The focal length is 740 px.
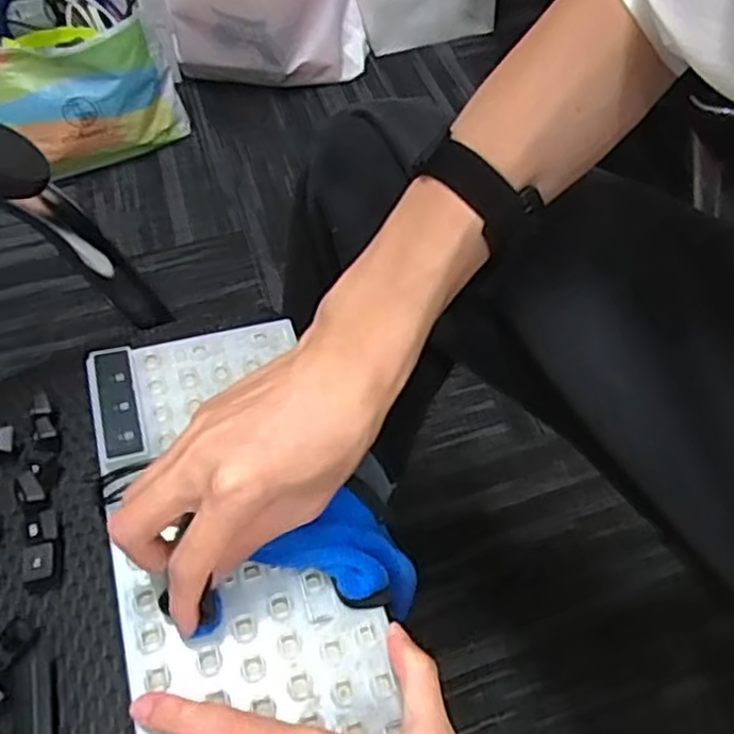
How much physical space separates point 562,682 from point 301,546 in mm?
546

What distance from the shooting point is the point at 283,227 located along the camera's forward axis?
48.59 inches

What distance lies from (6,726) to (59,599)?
6.1 centimetres

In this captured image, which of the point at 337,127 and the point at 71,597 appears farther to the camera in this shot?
the point at 337,127

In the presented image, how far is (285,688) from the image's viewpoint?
14.57 inches

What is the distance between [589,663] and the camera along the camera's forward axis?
0.82 meters

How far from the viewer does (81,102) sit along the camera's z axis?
1196 millimetres

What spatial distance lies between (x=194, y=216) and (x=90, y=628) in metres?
0.93

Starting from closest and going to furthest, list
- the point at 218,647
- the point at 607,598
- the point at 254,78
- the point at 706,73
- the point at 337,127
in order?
the point at 706,73 → the point at 218,647 → the point at 337,127 → the point at 607,598 → the point at 254,78

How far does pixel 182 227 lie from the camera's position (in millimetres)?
1230

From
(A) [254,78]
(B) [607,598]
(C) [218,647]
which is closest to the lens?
(C) [218,647]

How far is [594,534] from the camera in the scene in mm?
887

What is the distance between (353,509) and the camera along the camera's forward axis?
0.41m

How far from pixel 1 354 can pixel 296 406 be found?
0.93 metres

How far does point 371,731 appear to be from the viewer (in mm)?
367

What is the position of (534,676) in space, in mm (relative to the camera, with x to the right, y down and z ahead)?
(184, 332, 815)

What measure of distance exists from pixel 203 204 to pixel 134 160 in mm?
163

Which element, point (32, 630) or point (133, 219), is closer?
point (32, 630)

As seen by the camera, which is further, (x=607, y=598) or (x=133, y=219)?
(x=133, y=219)

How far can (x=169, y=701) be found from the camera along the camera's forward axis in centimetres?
35.0

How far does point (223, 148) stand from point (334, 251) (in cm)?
91.1

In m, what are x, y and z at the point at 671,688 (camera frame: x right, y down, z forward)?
(0.326, 0.340, 0.790)

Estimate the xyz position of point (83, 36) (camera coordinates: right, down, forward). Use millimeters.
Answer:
(-448, -529, 1187)
